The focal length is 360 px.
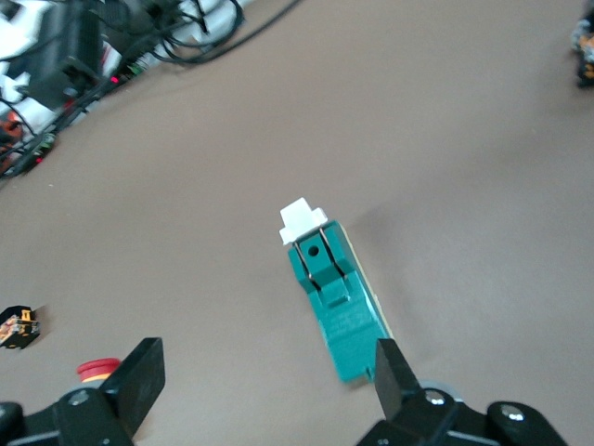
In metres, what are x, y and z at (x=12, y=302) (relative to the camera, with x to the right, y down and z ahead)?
(-0.390, 0.102, 0.484)

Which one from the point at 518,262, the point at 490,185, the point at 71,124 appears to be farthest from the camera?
the point at 71,124

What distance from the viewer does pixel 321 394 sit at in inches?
10.69

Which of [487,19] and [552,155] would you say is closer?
[552,155]

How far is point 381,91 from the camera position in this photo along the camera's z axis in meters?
0.355

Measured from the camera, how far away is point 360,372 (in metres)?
0.239

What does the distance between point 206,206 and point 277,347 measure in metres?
0.178

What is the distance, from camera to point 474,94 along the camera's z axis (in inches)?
12.26

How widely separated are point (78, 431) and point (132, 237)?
14.73 inches

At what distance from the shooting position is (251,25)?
1.606ft

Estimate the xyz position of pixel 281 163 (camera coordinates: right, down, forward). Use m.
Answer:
(-0.019, -0.067, 0.376)

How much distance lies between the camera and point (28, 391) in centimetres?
40.6

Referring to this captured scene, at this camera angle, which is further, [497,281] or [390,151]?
[390,151]

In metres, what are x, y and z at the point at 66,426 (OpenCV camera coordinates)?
(-0.061, 0.052, 0.093)

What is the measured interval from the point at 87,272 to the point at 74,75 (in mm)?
369

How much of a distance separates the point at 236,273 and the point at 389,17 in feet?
1.048

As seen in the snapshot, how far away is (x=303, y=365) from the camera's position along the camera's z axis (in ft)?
0.937

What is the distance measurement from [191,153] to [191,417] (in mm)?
291

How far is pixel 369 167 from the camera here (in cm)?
32.9

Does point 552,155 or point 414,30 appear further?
point 414,30

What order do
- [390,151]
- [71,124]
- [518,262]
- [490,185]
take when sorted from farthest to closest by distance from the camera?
1. [71,124]
2. [390,151]
3. [490,185]
4. [518,262]

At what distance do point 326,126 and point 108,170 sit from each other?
33.0cm

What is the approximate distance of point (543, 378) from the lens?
22.0 centimetres
